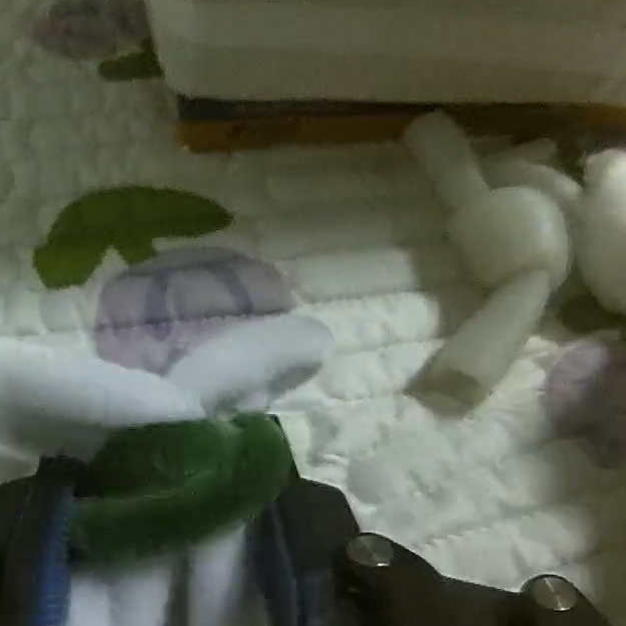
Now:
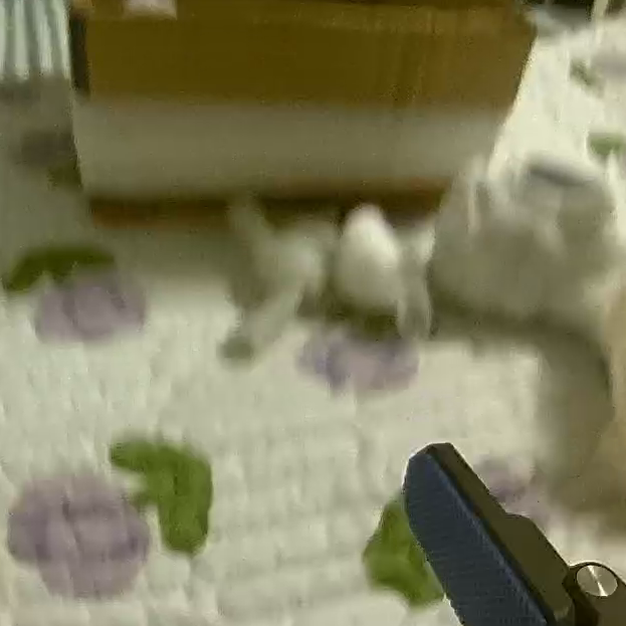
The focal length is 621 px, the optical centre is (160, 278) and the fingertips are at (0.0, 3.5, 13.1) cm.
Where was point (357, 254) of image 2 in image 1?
[623, 231]
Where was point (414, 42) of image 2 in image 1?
out of view
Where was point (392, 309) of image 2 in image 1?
out of view
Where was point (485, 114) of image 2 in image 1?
out of view
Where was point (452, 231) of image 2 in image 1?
out of view
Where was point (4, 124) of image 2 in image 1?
out of view
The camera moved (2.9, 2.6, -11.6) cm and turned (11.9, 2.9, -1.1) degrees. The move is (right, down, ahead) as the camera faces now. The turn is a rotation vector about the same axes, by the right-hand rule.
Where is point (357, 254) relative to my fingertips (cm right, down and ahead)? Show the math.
Match in image 1: (623, 231)
Lens distortion: too large to triangulate
Estimated depth ~ 24.5 cm
Right of the camera ~ 8.0 cm
Down from the camera ~ -1.0 cm
Offset = (right, down, depth) - fingertips = (8.0, -1.0, 24.5) - (0.0, 3.5, 13.1) = (8.0, -4.5, 11.4) cm
Between the fingers? no
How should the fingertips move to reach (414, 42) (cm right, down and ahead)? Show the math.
Match in image 1: out of view, so can't triangulate
Estimated depth ~ 22.9 cm
Right of the camera ~ 10.5 cm
Down from the camera ~ -9.8 cm
Offset = (right, down, depth) - fingertips = (10.5, -9.8, 22.9) - (0.0, 3.5, 13.1) = (10.5, -13.3, 9.8) cm
Between the fingers? no
